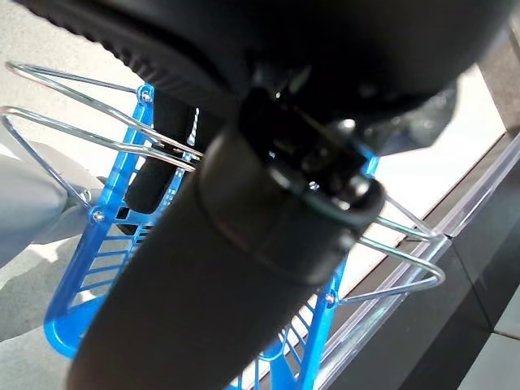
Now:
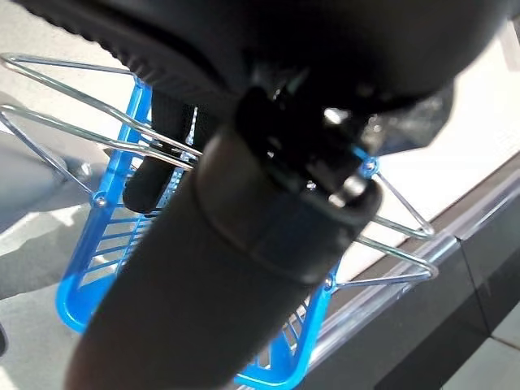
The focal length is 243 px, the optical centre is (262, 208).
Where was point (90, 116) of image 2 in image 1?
[77, 148]
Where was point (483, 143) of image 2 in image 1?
[455, 146]
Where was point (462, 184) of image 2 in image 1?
[442, 186]
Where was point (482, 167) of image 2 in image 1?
[457, 169]
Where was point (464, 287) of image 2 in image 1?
[461, 283]
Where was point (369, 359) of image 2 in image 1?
[383, 369]
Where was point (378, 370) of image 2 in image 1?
[393, 379]
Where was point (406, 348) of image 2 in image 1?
[417, 353]
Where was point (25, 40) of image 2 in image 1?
[8, 78]
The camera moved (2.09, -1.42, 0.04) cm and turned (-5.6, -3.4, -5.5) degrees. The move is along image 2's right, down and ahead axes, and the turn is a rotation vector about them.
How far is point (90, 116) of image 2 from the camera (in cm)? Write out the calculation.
In image 1: (77, 148)
Lens distortion: small
Without the rotation = (77, 148) rotated by (5.6, 3.4, 5.5) degrees = (101, 108)
Disparity in x = 101 - 90 = 11 px
Pixels from centre = 101 - 262 = -161 px
Depth = (focal length * move right - pixels from centre * move ahead) / disparity = (243 * 2.09 - (-161) * 0.04) / 11 = (507.87 - (-6.44)) / 11 = 514.31 / 11 = 46.8 cm
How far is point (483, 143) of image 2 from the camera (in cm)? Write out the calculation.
In image 1: (455, 146)
Lens distortion: small
Without the rotation = (455, 146) rotated by (5.6, 3.4, 5.5) degrees = (492, 137)
Disparity in x = 492 - 483 = 9 px, too small to triangulate
Depth by eye: about 77.1 cm
